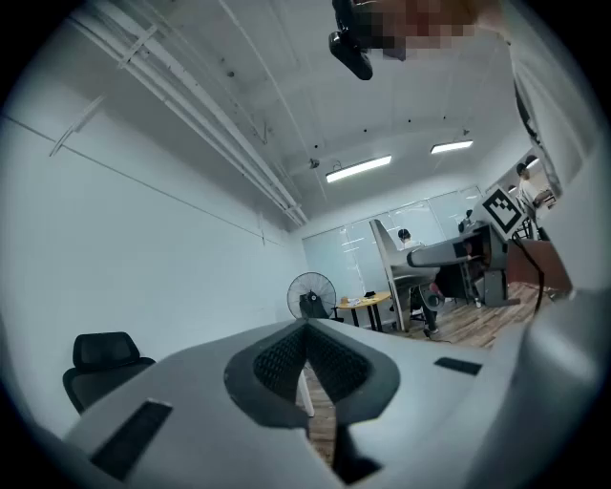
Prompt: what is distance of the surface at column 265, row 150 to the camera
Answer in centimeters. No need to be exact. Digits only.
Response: 196

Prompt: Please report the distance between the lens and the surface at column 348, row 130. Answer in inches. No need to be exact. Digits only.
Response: 90

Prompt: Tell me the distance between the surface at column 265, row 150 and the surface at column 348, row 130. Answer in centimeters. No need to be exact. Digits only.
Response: 167

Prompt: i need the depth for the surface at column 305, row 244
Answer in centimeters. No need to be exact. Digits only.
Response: 341

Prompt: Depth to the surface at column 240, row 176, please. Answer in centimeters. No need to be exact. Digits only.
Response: 205

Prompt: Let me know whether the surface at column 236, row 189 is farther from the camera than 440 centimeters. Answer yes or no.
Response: No

